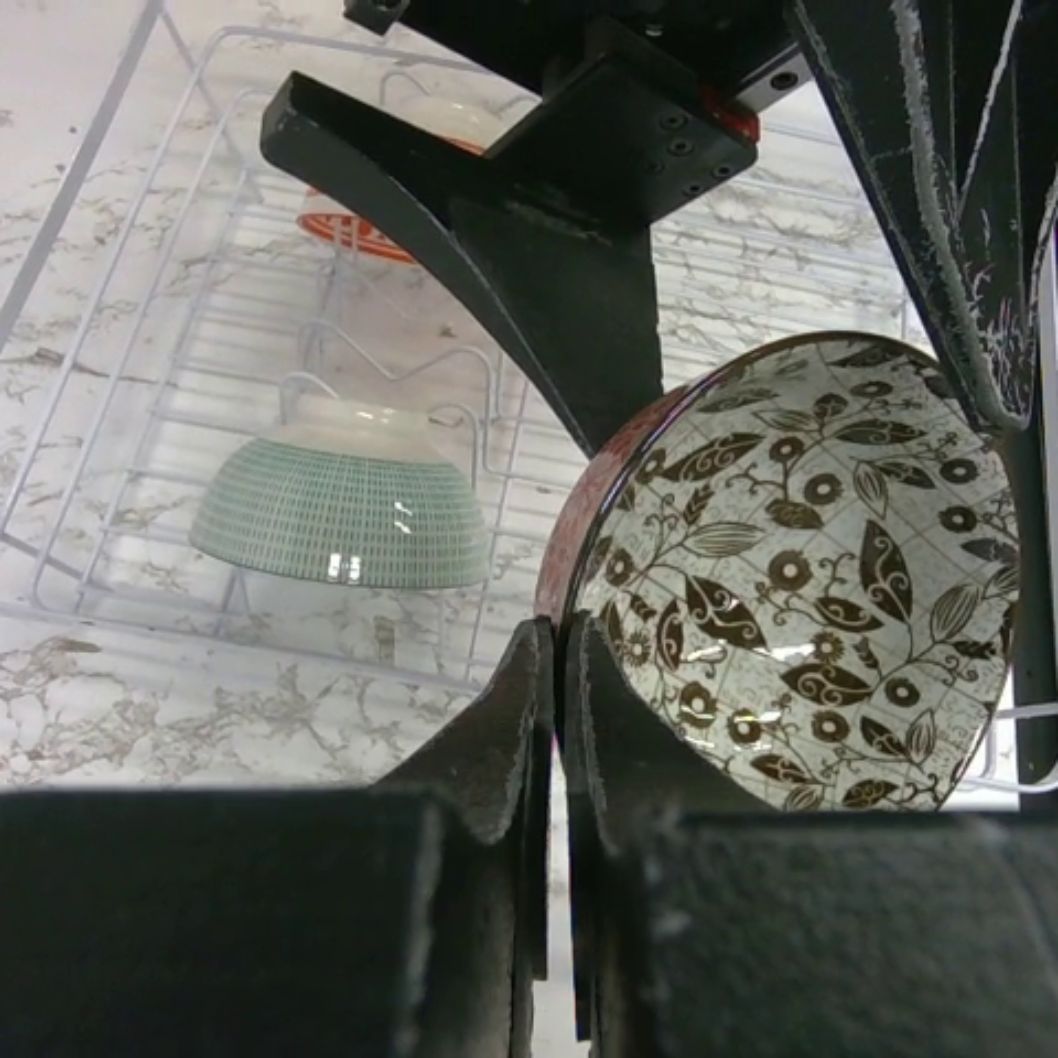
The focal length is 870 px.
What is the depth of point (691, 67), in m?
0.19
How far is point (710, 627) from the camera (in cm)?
21.0
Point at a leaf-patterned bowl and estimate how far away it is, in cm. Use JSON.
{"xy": [787, 545], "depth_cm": 20.9}
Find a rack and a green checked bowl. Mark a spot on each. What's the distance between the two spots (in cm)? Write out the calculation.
Rack: pixel (131, 384), depth ≈ 42.9 cm
Green checked bowl: pixel (342, 497), depth ≈ 28.7 cm
Difference in the image plane ≈ 15.8 cm
Depth difference = 42.9 − 28.7 = 14.2 cm
Total distance = √(difference in the image plane² + depth difference²) = √(15.8² + 14.2²) = 21.2 cm
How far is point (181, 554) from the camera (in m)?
0.40
